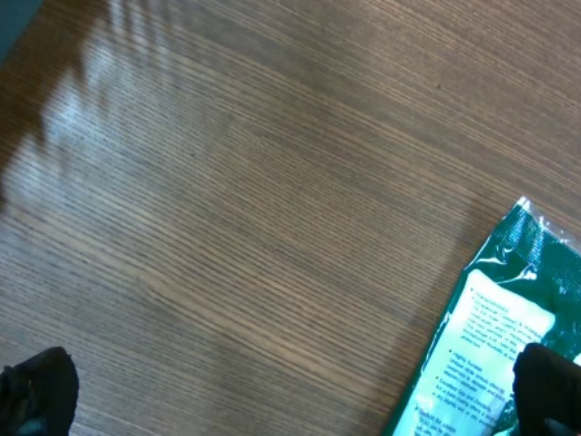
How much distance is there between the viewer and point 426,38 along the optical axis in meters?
0.24

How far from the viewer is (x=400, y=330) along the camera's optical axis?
0.22 metres

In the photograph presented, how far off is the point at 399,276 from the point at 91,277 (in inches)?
6.13

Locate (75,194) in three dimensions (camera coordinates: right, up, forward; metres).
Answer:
(-0.104, 0.011, 0.205)

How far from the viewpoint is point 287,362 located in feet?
0.70

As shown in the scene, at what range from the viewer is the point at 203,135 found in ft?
0.71

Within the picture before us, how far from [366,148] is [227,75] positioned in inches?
3.26

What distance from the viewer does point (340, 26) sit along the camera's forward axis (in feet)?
0.75

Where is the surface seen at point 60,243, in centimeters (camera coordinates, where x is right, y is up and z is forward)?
(-11.1, -1.2, 20.2)

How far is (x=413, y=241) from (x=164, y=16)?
176 millimetres

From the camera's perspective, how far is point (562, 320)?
0.22 metres

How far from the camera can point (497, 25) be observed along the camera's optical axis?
0.796 ft

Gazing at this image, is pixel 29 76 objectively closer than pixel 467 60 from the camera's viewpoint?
Yes

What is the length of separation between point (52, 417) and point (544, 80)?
0.28m

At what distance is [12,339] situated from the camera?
197 millimetres

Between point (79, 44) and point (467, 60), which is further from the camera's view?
point (467, 60)

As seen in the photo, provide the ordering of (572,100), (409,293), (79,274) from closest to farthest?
(79,274) → (409,293) → (572,100)

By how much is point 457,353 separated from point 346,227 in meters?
0.09

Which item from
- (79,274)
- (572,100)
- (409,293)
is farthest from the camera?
(572,100)

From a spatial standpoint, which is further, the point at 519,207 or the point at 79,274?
the point at 519,207

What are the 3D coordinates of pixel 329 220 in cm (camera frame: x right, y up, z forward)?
(2.0, -0.1, 22.1)

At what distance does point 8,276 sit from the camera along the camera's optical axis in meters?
0.20

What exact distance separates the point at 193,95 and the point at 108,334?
0.413 feet
